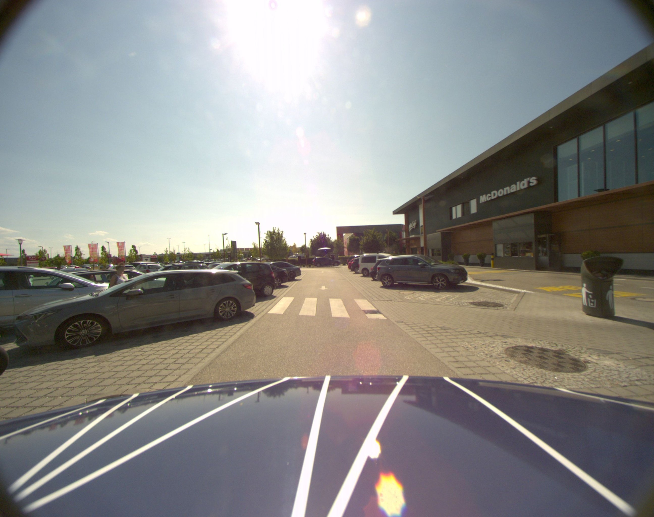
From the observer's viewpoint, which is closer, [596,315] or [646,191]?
[596,315]

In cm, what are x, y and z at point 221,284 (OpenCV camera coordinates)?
(-303, 68, 651)

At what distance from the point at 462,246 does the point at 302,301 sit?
21743 mm

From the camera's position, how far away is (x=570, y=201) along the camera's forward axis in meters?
12.2

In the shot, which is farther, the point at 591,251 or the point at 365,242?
the point at 365,242

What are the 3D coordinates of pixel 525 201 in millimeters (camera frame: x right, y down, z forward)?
(14359, -4325, 16723)

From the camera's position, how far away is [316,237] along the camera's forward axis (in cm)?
4580

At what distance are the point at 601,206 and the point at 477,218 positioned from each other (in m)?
9.87

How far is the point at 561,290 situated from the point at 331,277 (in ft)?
45.7

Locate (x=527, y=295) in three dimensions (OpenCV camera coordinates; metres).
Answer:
(7.23, 1.25, 8.32)

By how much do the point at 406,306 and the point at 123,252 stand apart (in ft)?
202

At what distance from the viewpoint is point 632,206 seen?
1097 centimetres

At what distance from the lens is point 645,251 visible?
418 inches

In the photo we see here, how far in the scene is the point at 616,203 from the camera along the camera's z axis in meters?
11.6

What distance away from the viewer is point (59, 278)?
247 inches

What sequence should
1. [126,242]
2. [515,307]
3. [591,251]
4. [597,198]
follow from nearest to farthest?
[515,307] < [597,198] < [591,251] < [126,242]

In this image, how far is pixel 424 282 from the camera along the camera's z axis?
10.7m

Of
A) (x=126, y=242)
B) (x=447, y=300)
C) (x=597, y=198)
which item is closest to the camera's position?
(x=447, y=300)

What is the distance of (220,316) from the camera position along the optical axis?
20.1 ft

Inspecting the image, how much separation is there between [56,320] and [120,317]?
34.7 inches

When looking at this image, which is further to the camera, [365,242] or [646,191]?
[365,242]

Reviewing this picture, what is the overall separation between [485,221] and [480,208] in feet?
12.4

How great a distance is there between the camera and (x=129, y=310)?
15.9 feet
